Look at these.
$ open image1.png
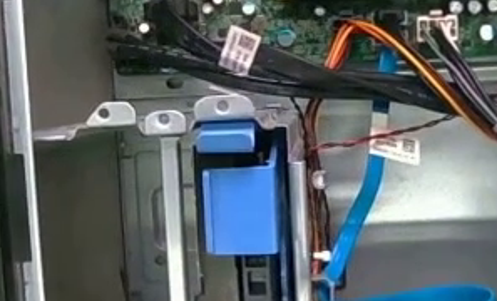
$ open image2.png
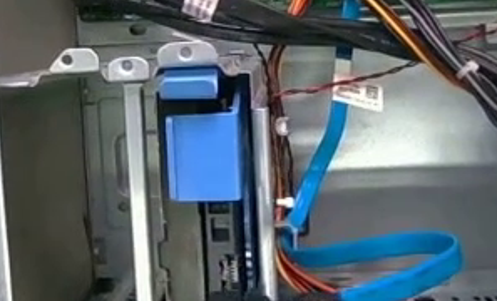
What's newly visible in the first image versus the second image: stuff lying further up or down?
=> Up
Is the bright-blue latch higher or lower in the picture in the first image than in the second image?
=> Lower
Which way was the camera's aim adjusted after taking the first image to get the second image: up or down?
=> Down
